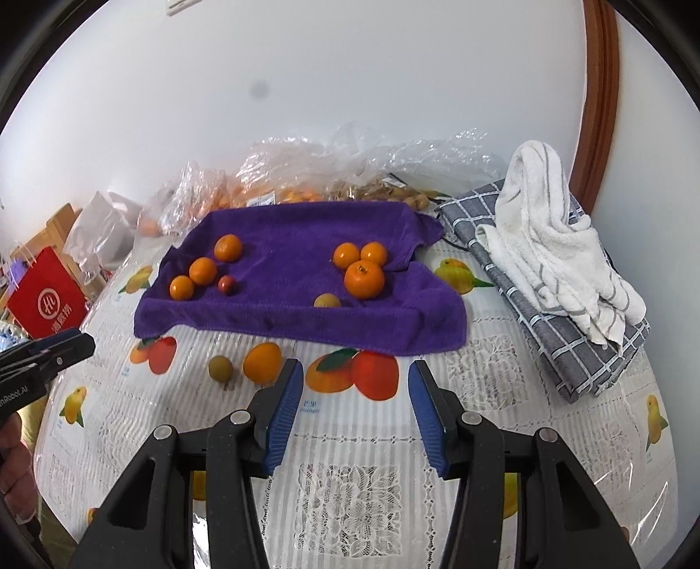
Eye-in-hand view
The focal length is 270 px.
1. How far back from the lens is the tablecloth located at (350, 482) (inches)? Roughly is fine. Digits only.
7
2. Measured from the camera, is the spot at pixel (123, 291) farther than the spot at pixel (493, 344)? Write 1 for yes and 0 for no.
1
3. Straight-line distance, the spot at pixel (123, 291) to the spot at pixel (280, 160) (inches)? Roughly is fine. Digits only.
14
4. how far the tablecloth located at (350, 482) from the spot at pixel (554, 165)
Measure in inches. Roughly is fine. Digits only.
15
